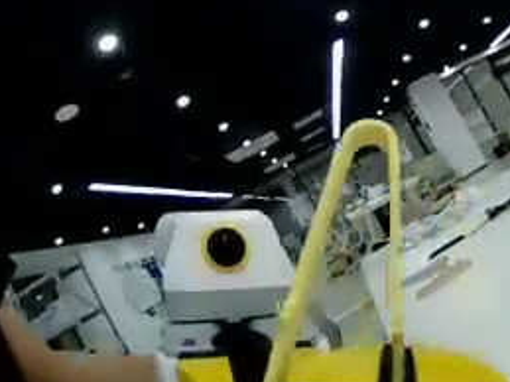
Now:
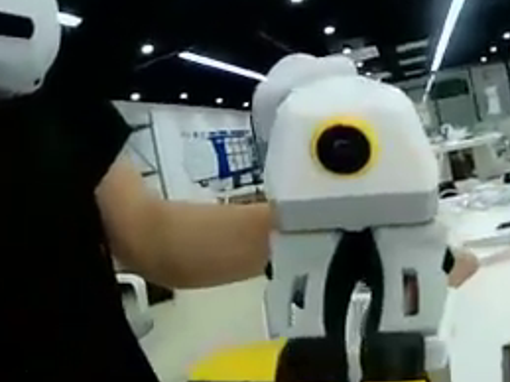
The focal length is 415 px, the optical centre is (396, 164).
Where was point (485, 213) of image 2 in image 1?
[415, 250]
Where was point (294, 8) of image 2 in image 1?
[184, 113]
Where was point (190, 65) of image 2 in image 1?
[104, 196]
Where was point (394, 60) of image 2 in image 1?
[295, 139]
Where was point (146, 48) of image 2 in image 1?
[56, 188]
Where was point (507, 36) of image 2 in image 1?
[395, 83]
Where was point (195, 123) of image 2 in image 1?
[124, 254]
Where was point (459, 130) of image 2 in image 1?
[377, 188]
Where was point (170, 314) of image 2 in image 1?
out of view
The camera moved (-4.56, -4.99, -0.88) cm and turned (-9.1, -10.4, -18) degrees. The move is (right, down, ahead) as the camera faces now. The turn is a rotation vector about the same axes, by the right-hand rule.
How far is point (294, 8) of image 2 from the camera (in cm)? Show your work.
Same point in image 1: (184, 113)
Lens distortion: too large to triangulate
Depth: about 396.6 cm
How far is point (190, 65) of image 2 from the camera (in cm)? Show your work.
Same point in image 1: (104, 196)
Lens distortion: too large to triangulate
Depth: about 435.9 cm
